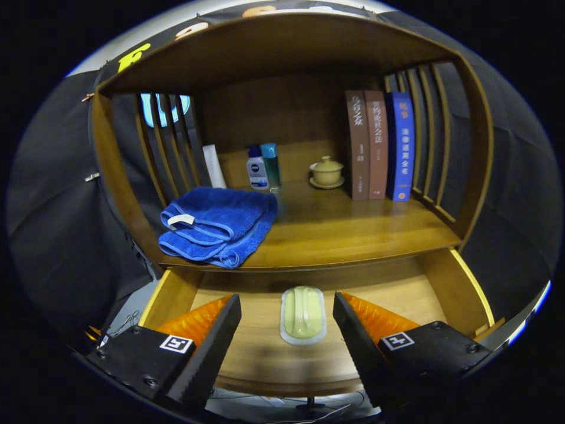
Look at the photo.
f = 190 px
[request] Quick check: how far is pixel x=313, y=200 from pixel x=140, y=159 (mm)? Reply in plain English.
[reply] Pixel x=313, y=200 and pixel x=140, y=159 sit about 1096 mm from each other.
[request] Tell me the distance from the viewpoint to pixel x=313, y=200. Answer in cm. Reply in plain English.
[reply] Pixel x=313, y=200 appears at a camera distance of 42.2 cm.
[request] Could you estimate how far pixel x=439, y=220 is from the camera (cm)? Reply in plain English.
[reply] Pixel x=439, y=220 appears at a camera distance of 27.2 cm.
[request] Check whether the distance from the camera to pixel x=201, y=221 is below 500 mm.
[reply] yes
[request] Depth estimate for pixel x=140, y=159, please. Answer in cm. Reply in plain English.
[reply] The camera is separated from pixel x=140, y=159 by 89.3 cm.
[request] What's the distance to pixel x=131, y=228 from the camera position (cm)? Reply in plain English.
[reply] In this image, the depth of pixel x=131, y=228 is roughly 24.3 cm.
